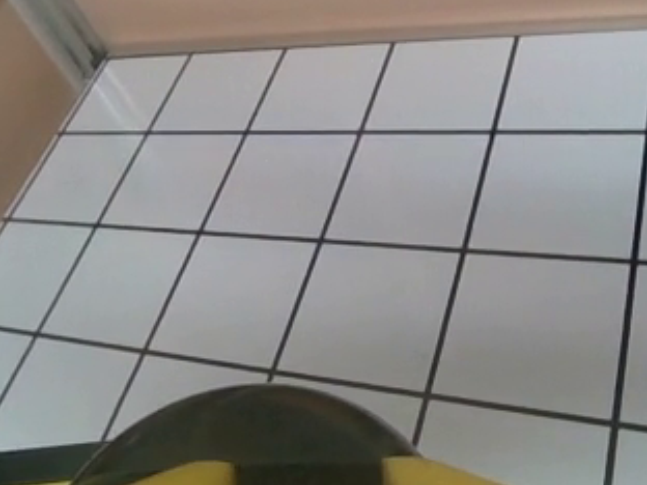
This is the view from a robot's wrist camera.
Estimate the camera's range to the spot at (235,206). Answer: 61.0 cm
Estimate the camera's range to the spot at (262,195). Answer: 60.8 cm
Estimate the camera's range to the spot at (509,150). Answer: 55.6 cm
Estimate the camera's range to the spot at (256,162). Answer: 63.0 cm
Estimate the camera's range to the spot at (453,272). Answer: 51.2 cm
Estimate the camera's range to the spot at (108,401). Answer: 54.0 cm
